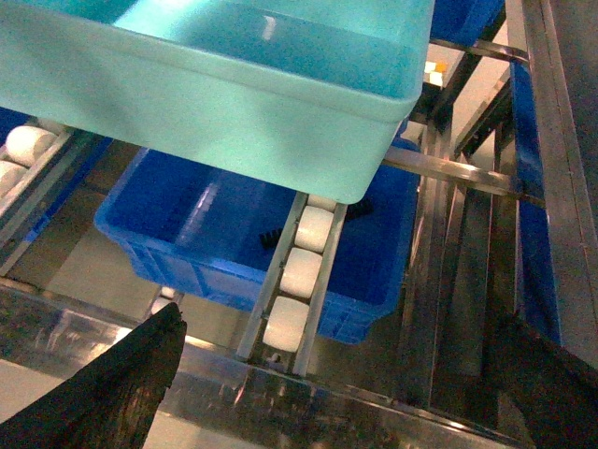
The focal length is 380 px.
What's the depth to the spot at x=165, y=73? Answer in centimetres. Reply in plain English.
Around 20.0 centimeters.
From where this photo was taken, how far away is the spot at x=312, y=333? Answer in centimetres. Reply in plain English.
Somewhere near 22.7 centimeters.
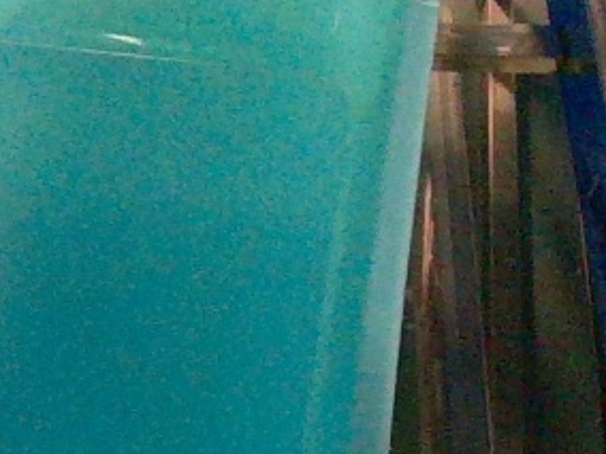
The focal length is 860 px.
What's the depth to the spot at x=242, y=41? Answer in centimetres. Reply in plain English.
Around 20.8 centimeters.
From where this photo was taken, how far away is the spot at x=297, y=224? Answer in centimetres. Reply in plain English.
Somewhere near 19.6 centimeters.
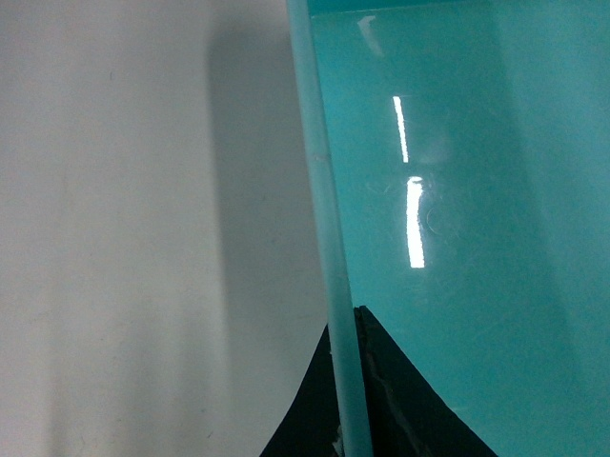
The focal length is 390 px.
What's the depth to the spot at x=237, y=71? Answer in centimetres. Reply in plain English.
Around 19.5 centimeters.
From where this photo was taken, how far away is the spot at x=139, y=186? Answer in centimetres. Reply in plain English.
Somewhere near 17.7 centimeters.
